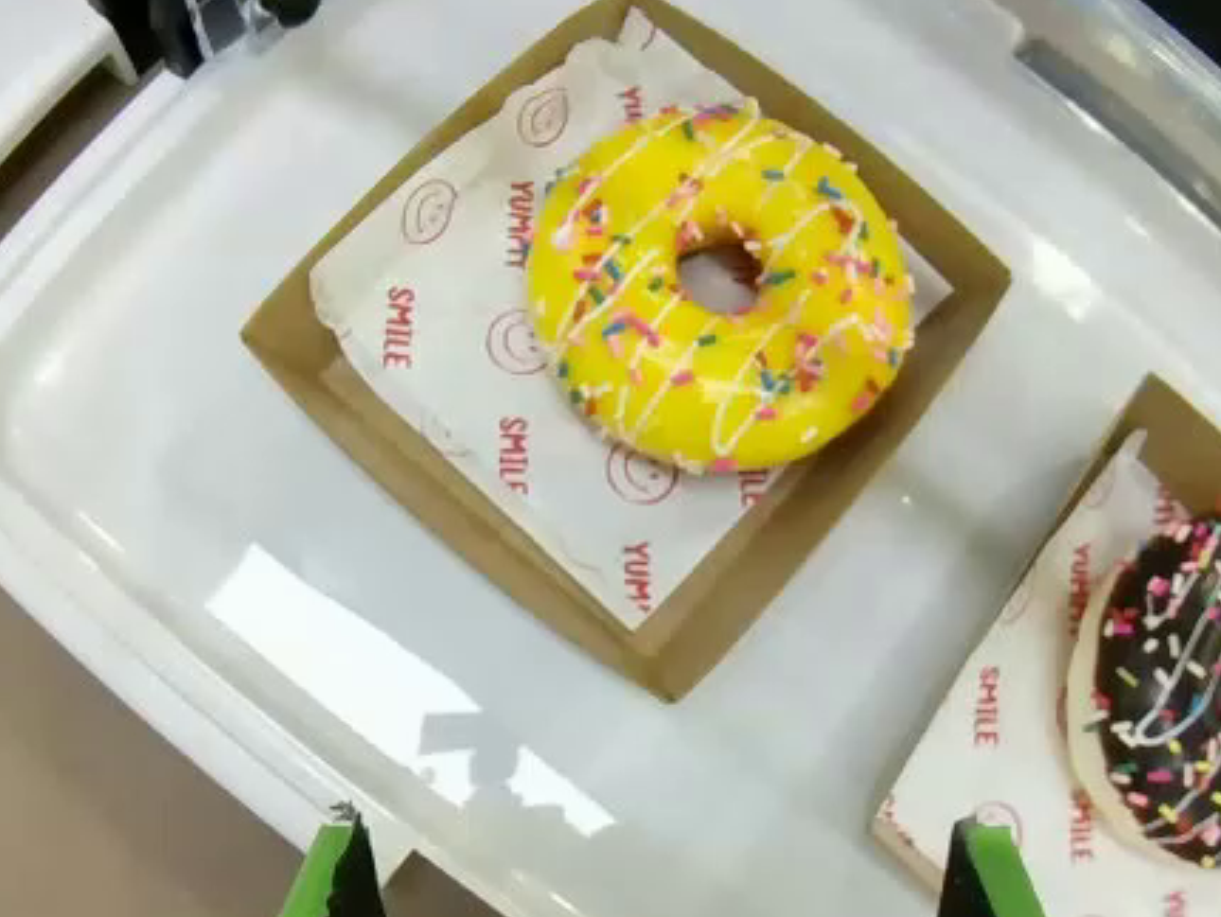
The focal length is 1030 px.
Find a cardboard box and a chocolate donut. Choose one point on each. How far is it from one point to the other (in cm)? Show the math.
Cardboard box: at (668, 654), depth ~ 24.3 cm
Chocolate donut: at (1211, 668), depth ~ 22.1 cm
Gap across the image ~ 13.3 cm
Depth gap = 24.3 - 22.1 = 2.2 cm
Straight-line distance = sqrt(gap across the image**2 + depth gap**2) = sqrt(13.3**2 + 2.2**2) = 13.5 cm
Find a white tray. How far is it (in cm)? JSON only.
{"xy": [112, 455], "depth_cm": 24.0}
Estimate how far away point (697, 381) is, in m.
0.225
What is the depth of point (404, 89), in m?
0.267
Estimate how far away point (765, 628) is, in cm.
25.2
